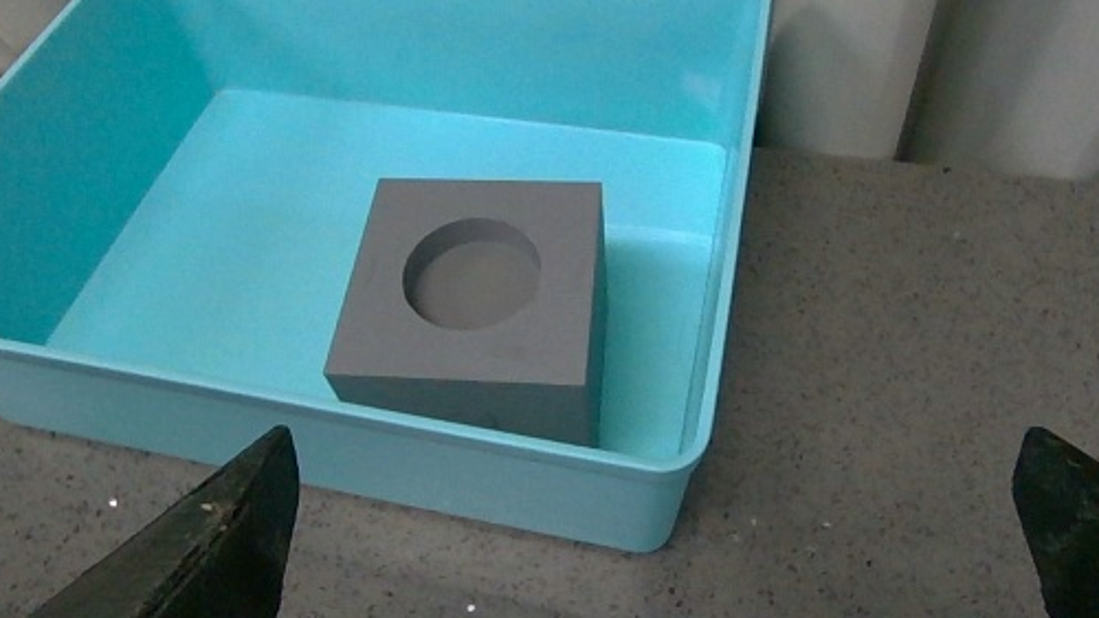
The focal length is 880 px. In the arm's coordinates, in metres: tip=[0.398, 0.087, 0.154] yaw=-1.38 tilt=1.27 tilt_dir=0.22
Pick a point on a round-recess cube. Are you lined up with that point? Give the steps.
Round-recess cube: pixel (480, 298)
Where the gripper would land if lowered straight down: below the image
Offset right in the image ≈ -0.053 m
Offset up in the image ≈ 0.151 m
Image right, in the arm's axes = (cos(yaw), sin(yaw)) = (cos(-1.38), sin(-1.38)) = (0.190, -0.982)
Image up, in the arm's axes = (-sin(yaw), cos(yaw)) = (0.982, 0.190)
Move = offset right × image right + offset up × image up = -0.053 × (0.190, -0.982) + 0.151 × (0.982, 0.190) = (0.138, 0.081) m
Target = tip + move = (0.398, 0.087) + (0.138, 0.081) = (0.536, 0.168) m
Distance to move = √(0.138² + 0.081²) = 0.160 m
Lined up (within 0.02 m)? 0.160 ≥ 0.02, so no
